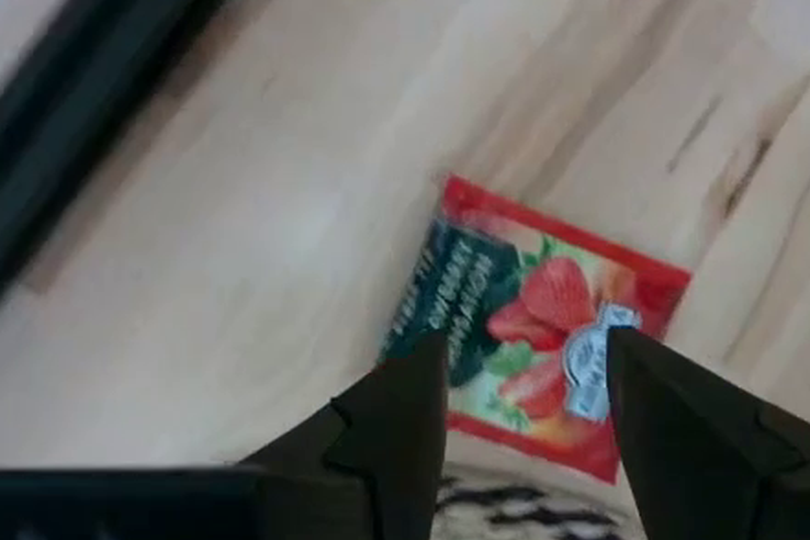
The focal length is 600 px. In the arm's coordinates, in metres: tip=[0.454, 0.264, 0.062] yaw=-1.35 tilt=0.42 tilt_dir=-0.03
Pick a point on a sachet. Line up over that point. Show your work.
Sachet: pixel (539, 311)
Spot straight below the gripper: (493, 334)
Offset right in the picture ≈ 0.012 m
Offset up in the picture ≈ 0.007 m
Picture right, in the arm's axes = (cos(yaw), sin(yaw)) = (cos(-1.35), sin(-1.35)) = (0.219, -0.976)
Picture up, in the arm's axes = (-sin(yaw), cos(yaw)) = (0.976, 0.219)
Move = offset right · picture right + offset up · picture up = 0.012 · (0.219, -0.976) + 0.007 · (0.976, 0.219) = (0.009, -0.010) m
Goal = tip + move = (0.454, 0.264) + (0.009, -0.010) = (0.463, 0.254) m
Length of the move = √(0.009² + (-0.010)²) = 0.013 m
Lined up before the move (within 0.02 m)? 0.013 < 0.02, so yes
